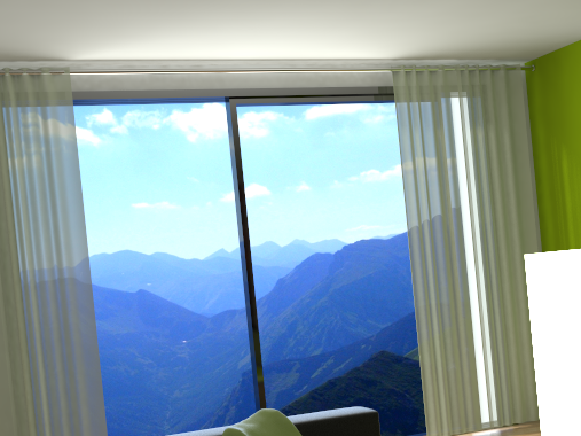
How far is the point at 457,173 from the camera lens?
7.08 meters

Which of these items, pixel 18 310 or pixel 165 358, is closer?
pixel 18 310

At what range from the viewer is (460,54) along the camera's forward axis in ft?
22.9

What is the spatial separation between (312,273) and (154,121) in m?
2.71

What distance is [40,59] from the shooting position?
620cm

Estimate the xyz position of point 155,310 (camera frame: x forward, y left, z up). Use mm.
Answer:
(12710, 1650, -1141)

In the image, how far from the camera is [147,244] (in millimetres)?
12752

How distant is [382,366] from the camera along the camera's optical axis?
42.4 feet

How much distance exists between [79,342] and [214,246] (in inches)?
267

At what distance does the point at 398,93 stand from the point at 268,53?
102cm

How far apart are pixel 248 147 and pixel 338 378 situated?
3148mm

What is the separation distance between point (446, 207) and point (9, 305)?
2.93 meters

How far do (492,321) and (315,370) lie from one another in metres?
6.13

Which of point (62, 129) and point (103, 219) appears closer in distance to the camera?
point (62, 129)

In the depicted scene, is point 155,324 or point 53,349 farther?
point 155,324

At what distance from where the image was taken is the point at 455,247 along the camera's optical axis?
23.0ft

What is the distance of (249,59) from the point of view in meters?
6.62

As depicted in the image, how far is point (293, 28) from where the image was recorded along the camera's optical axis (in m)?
5.88

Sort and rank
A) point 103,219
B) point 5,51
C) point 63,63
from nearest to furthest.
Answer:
point 5,51 → point 63,63 → point 103,219

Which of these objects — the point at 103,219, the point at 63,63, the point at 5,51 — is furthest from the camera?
the point at 103,219

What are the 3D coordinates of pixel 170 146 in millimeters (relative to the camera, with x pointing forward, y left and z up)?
(12926, 1472, 876)

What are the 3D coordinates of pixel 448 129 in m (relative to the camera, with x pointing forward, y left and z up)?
(7.06, -1.10, 0.62)

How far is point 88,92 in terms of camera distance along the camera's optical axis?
645cm
